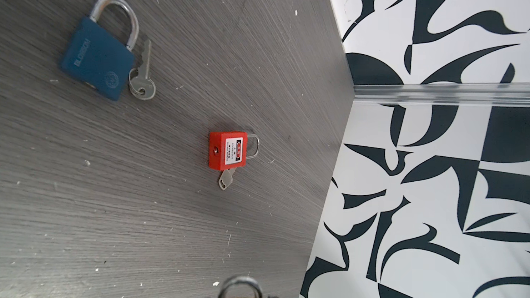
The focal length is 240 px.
If this photo were printed on thin paper, held up to a light and viewed from the back, on which side would the key located at [142, 86] be: right or left?
Right.
Is the blue padlock's pixel x-coordinate less than half the image width?
Yes.
